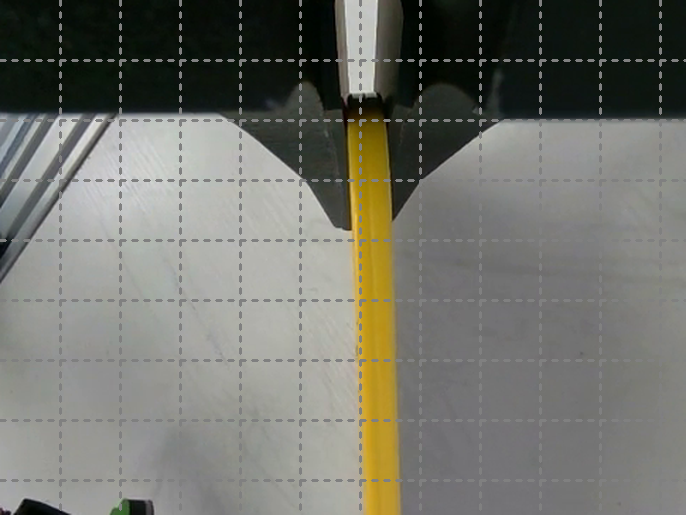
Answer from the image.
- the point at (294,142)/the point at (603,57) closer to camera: The point at (603,57).
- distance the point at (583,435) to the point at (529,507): 49 millimeters.
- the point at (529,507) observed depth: 274 millimeters.
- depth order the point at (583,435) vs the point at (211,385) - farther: The point at (211,385).
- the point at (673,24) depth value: 31 millimeters.
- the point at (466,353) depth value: 284 millimeters.
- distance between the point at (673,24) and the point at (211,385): 371 millimeters.
